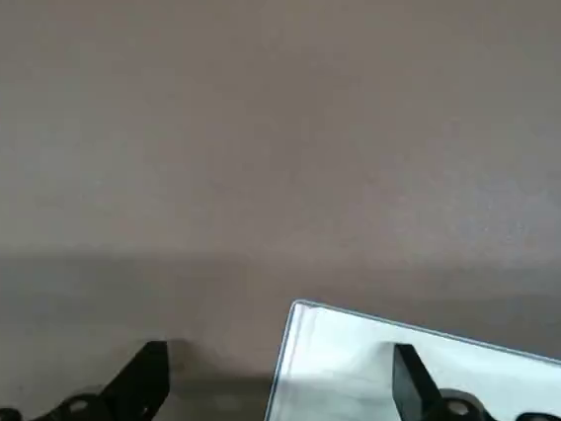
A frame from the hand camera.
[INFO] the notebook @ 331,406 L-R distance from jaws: Right 1.9 centimetres
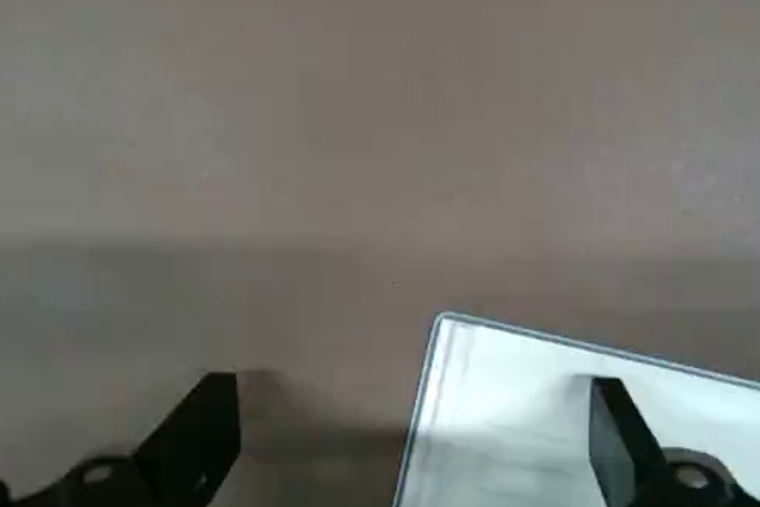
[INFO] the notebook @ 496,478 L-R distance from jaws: Right 2.0 centimetres
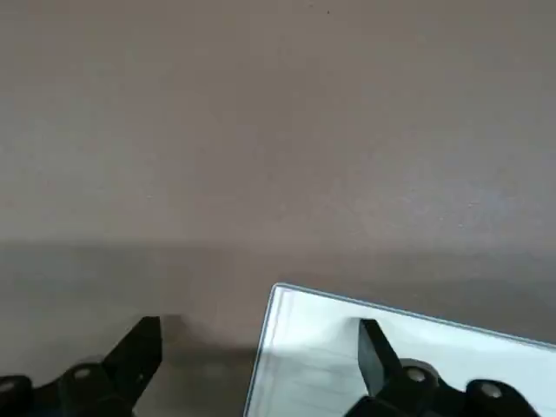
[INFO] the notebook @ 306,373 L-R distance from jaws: Right 2.0 centimetres
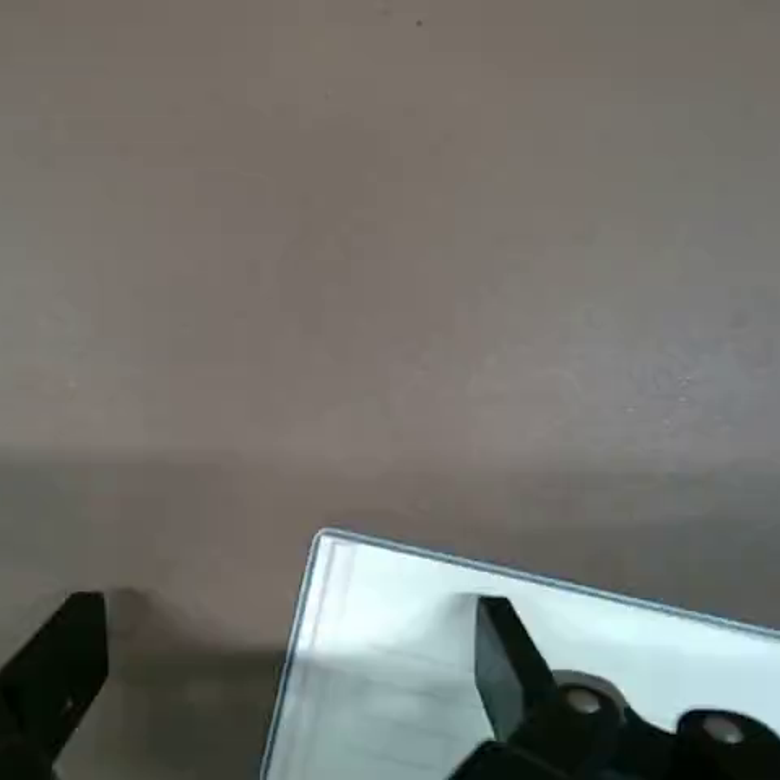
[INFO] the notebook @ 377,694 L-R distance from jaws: Right 2.0 centimetres
